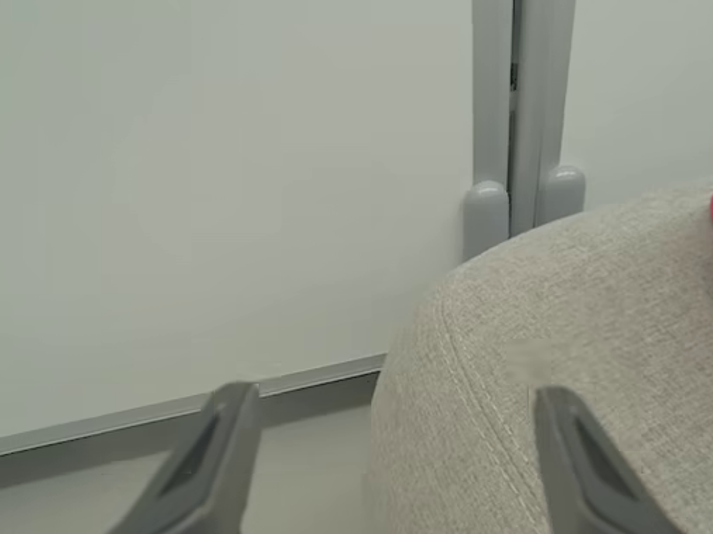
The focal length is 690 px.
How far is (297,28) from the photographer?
0.50 meters

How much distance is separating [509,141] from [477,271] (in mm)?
303

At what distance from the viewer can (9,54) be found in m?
0.47

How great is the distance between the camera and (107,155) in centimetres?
51.2

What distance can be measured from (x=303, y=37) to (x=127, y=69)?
4.79 inches

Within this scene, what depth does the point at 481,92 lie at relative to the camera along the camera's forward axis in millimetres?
549

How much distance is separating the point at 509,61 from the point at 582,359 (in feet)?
1.25

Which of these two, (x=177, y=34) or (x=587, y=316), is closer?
(x=587, y=316)

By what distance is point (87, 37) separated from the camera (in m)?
0.47

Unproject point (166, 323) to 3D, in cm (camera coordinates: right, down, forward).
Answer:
(-16.1, 5.0, 58.9)

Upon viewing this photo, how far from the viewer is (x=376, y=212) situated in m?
0.58

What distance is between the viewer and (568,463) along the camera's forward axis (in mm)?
87

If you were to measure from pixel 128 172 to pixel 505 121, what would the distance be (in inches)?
11.55

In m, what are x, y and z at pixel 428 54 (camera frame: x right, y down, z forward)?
(0.053, -0.154, 0.526)

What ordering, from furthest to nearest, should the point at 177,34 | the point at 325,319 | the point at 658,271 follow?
the point at 325,319
the point at 177,34
the point at 658,271

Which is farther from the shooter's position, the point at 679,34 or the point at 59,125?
the point at 679,34

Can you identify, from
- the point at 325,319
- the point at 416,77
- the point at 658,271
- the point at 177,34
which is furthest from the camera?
the point at 325,319

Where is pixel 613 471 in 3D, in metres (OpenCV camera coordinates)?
(0.033, 0.026, 0.085)

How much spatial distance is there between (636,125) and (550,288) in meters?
0.38

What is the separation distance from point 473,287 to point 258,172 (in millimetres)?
285

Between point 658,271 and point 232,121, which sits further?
point 232,121

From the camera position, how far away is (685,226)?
0.28m

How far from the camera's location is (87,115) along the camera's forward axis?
496 mm
